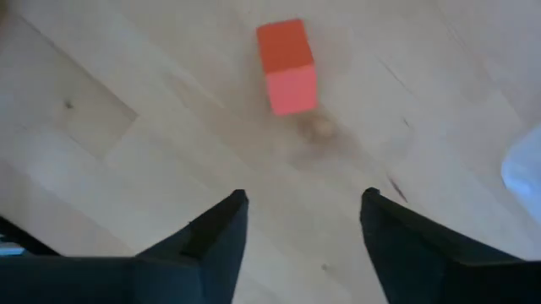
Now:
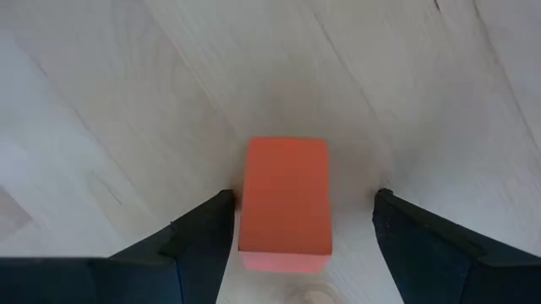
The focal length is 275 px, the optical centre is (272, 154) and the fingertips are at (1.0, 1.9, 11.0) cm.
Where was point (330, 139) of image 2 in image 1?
[304, 17]
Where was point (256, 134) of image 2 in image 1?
[261, 22]
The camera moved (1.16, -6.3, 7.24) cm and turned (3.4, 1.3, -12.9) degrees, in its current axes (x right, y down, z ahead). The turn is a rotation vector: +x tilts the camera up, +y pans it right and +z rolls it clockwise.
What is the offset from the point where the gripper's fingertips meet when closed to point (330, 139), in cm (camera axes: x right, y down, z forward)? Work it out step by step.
In image 1: (304, 17)
Lens distortion: small
With the camera's turn undone = (304, 17) rotated by (-3.4, -1.3, 12.9) degrees = (324, 47)
Shift in y = 47 - 139 = -92 px
Pixels from centre = 47 - 154 = -107 px
Depth = (focal length * move down - pixels from centre * move ahead) / shift = (275 * (-6.3) - (-107) * 7.24) / (-92) = (-1732.5 - (-774.68)) / (-92) = -957.82 / (-92) = 10.4 cm
Right of the camera = (x - centre x) * depth / focal length = (330 - 272) * 10.4 / 275 = 2.2 cm
Down from the camera = (y - centre y) * depth / focal length = (139 - 154) * 10.4 / 275 = -0.6 cm
Offset = (right, down, depth) - fingertips = (2.2, -0.6, 10.4) - (1.0, 1.9, 11.0) = (1.2, -2.5, -0.6) cm
If I closed now, would that point be between the fingertips? no
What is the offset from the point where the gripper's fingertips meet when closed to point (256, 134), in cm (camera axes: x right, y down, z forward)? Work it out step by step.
In image 1: (261, 22)
Lens distortion: small
With the camera's turn undone = (261, 22) rotated by (-3.4, -1.3, 12.9) degrees = (282, 42)
Shift in y = 42 - 134 = -92 px
Pixels from centre = 42 - 154 = -112 px
Depth = (focal length * move down - pixels from centre * move ahead) / shift = (275 * (-6.3) - (-112) * 7.24) / (-92) = (-1732.5 - (-810.88)) / (-92) = -921.62 / (-92) = 10.0 cm
Right of the camera = (x - centre x) * depth / focal length = (256 - 272) * 10.0 / 275 = -0.6 cm
Down from the camera = (y - centre y) * depth / focal length = (134 - 154) * 10.0 / 275 = -0.7 cm
Offset = (right, down, depth) - fingertips = (-0.6, -0.7, 10.0) - (1.0, 1.9, 11.0) = (-1.6, -2.6, -1.0) cm
If I closed now, would that point be between the fingertips? no
